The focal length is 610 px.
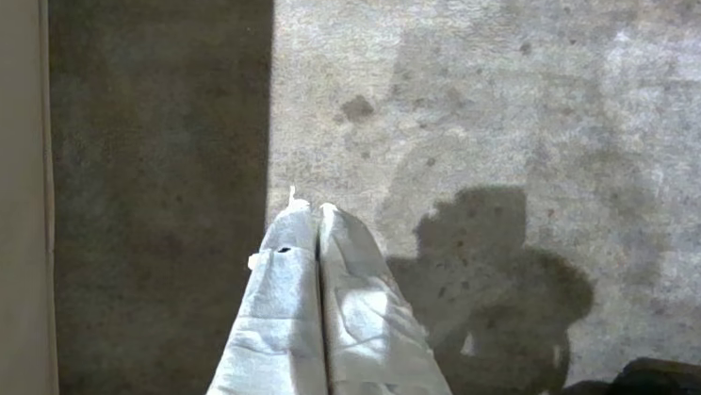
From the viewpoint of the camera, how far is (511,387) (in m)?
0.556

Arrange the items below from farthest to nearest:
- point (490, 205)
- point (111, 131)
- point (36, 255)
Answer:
point (490, 205) > point (111, 131) > point (36, 255)

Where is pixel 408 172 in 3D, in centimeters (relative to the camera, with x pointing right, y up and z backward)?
(4.5, 2.0, -51.9)

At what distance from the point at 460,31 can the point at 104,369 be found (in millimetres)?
414

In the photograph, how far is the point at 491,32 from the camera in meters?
0.512

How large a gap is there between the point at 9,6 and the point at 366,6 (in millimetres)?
296

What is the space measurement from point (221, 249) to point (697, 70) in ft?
1.327

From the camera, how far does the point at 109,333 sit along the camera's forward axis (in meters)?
0.507

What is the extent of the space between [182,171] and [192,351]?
0.160 m

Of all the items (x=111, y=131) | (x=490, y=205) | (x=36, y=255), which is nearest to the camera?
(x=36, y=255)

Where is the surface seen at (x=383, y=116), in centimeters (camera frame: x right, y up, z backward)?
(2.4, 6.4, -51.1)

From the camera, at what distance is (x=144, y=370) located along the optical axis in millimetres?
515

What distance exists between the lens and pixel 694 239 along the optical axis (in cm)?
55.4

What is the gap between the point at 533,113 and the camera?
20.64 inches

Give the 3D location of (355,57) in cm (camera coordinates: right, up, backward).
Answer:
(0.2, 11.0, -50.3)

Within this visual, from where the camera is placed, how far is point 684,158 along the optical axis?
54.3 centimetres

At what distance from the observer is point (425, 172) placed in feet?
1.709

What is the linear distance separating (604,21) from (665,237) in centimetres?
18.5

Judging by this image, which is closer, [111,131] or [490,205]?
[111,131]

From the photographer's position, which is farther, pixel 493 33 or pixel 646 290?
pixel 646 290

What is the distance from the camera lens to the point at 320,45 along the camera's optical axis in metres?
0.498

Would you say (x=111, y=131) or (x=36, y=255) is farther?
(x=111, y=131)

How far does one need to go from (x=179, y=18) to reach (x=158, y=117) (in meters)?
0.079
